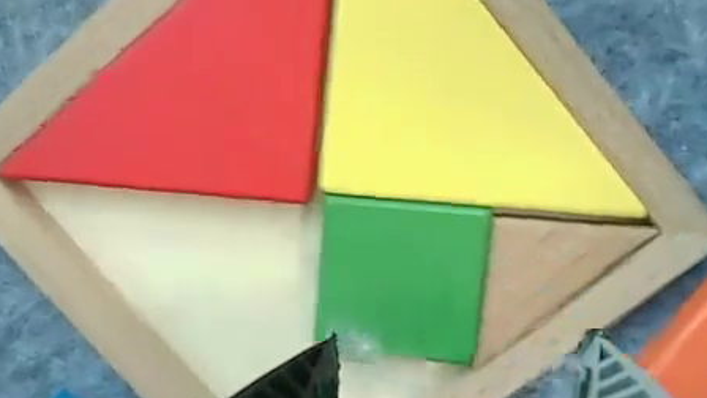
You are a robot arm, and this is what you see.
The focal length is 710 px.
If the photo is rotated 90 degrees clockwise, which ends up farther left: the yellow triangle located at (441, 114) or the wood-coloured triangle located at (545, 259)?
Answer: the wood-coloured triangle
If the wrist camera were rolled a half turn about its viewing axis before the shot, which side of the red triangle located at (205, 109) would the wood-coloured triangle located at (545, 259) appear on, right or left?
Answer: left
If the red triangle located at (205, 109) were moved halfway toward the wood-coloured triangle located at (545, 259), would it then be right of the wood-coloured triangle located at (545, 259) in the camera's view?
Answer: no
